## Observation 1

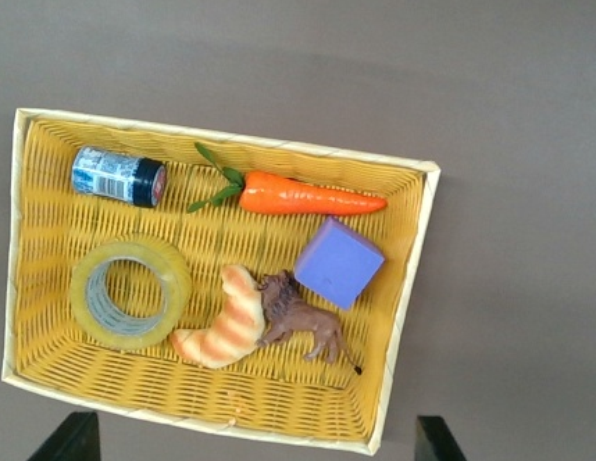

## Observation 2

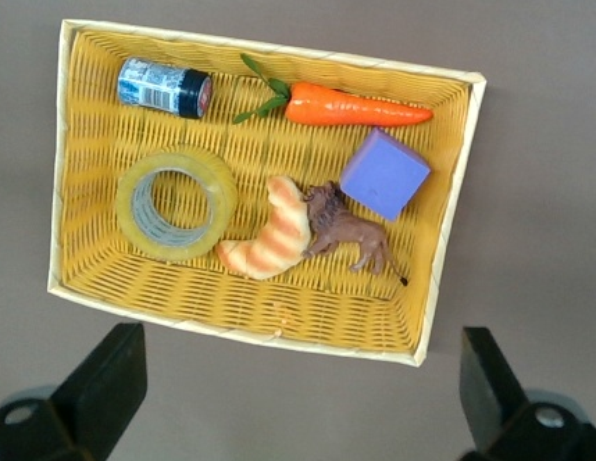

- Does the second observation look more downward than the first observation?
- Yes.
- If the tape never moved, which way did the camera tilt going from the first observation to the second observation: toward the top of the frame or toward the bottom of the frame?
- Toward the bottom of the frame.
